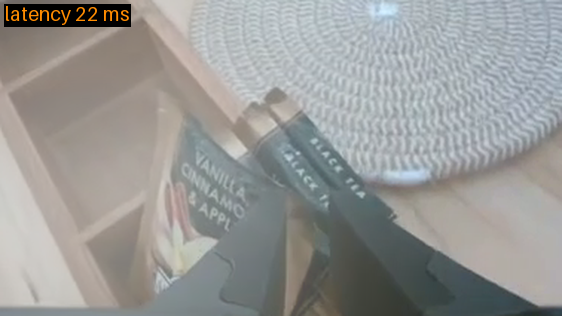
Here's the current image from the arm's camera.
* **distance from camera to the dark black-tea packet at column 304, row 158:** 5.6 in.
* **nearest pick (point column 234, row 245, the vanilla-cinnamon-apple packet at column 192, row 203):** Point column 234, row 245.
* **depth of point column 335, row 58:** 9.3 in.
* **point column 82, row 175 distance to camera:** 8.4 in.
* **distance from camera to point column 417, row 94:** 8.7 in.
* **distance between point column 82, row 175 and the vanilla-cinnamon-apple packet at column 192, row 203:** 3.9 in.
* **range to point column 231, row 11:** 10.1 in.
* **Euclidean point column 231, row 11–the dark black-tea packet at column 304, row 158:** 5.6 in.
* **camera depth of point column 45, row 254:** 8.1 in.
